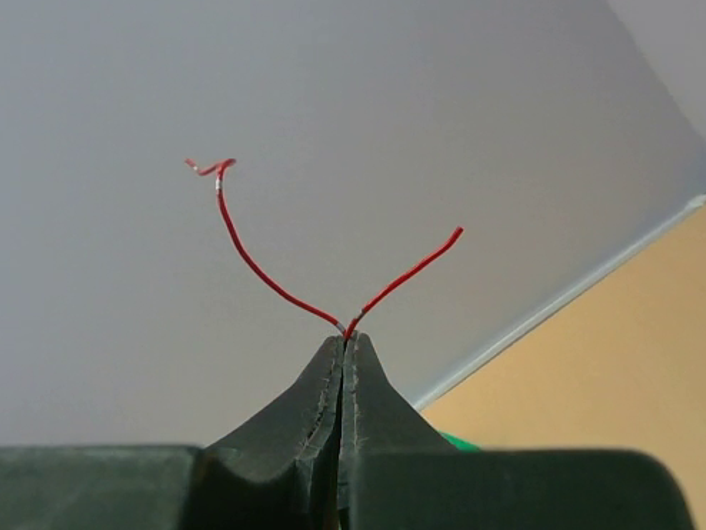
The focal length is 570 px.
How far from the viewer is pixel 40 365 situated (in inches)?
33.73

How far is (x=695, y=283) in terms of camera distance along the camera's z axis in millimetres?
593

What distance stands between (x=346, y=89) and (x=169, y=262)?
0.335 meters

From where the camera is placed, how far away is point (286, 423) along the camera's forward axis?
0.290 feet

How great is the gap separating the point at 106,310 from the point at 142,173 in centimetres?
21.5

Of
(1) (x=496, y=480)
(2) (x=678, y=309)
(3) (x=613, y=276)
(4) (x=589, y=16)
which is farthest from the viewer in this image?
(3) (x=613, y=276)

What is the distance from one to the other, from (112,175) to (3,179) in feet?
0.497

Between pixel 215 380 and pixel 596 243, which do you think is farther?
pixel 215 380

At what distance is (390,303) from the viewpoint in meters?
0.788

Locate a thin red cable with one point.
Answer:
(247,256)

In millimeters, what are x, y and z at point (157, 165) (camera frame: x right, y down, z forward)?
(-250, -128, 734)

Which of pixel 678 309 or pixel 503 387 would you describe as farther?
pixel 503 387

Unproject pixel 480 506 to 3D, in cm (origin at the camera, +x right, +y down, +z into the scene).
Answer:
(0.7, 1.4, 3.1)

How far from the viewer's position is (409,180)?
72.7cm

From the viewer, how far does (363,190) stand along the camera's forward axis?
0.735m

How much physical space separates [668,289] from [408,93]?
1.235 feet

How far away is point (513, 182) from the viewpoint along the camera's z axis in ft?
2.353

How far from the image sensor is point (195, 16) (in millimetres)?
669
